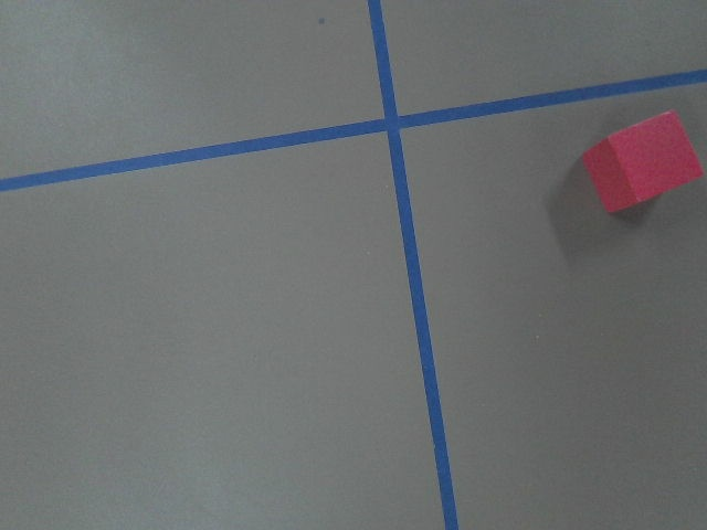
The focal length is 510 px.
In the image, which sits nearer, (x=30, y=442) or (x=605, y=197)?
(x=605, y=197)

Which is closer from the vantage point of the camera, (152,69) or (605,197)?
(605,197)

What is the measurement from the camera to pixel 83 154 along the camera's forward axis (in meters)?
0.420

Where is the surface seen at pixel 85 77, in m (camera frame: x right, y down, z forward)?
(-0.221, -0.156, 0.421)

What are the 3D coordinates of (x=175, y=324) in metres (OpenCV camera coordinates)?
(-0.144, 0.046, 0.413)

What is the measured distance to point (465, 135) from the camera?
40.5cm

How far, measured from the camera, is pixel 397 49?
40.9 cm

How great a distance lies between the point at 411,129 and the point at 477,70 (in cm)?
7.0

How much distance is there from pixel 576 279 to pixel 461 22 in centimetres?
22.2

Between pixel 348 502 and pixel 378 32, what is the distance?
37.5 centimetres

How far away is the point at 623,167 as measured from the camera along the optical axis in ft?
1.147

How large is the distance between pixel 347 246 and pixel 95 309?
21.1 centimetres

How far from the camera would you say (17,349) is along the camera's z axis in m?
0.419

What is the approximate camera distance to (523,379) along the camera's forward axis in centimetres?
39.9

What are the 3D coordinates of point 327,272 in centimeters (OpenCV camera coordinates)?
(-2.1, 0.4, 40.8)

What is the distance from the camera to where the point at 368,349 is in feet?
1.330

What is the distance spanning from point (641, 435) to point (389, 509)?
203 millimetres

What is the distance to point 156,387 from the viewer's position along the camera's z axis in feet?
1.355

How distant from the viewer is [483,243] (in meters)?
0.403

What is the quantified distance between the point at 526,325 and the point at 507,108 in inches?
6.73
